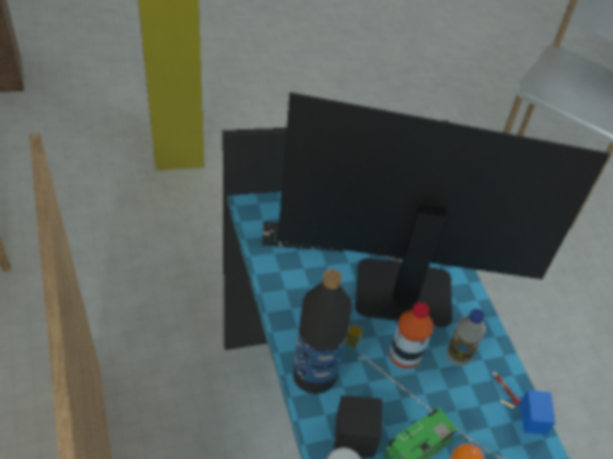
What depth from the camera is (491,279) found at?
2515 millimetres

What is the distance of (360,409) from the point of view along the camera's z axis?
1275 millimetres

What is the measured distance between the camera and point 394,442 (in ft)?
4.105

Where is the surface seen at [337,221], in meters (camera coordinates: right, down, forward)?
(0.065, -0.016, 1.451)

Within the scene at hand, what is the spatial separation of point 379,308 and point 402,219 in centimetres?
22.6

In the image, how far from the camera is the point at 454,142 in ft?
4.192

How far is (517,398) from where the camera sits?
4.612ft

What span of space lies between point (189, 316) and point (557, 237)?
4.136 ft

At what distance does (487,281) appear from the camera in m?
2.508

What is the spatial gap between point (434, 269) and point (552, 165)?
0.443 meters

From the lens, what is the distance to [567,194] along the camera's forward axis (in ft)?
4.354

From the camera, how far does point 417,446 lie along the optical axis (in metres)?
1.247

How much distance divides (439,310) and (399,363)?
0.183m

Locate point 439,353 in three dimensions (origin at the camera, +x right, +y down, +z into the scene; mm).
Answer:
(282, 263, 1484)

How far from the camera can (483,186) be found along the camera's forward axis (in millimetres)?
1339

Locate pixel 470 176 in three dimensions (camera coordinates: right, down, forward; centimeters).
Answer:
(30.7, -10.2, 132.7)
